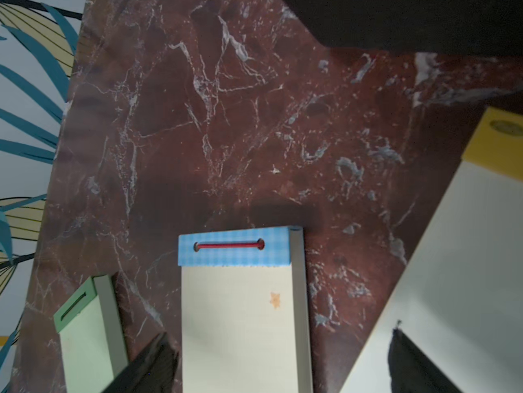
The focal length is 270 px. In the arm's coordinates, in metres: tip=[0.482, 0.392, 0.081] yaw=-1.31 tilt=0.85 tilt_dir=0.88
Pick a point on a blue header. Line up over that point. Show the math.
Blue header: at (275, 255)
Going straight down, the gripper lands at: (343, 312)
Error right in the picture ≈ -0.030 m
Error up in the picture ≈ 0.027 m
Picture right, in the arm's axes = (cos(yaw), sin(yaw)) = (cos(-1.31), sin(-1.31)) = (0.258, -0.966)
Picture up, in the arm's axes = (-sin(yaw), cos(yaw)) = (0.966, 0.258)
Move = error right × picture right + error up × picture up = -0.030 × (0.258, -0.966) + 0.027 × (0.966, 0.258) = (0.018, 0.036) m
New position = tip + move = (0.482, 0.392) + (0.018, 0.036) = (0.500, 0.428) m
Distance to move = √(0.018² + 0.036²) = 0.040 m
Already lined up (within 0.02 m)? 0.040 ≥ 0.02, so no
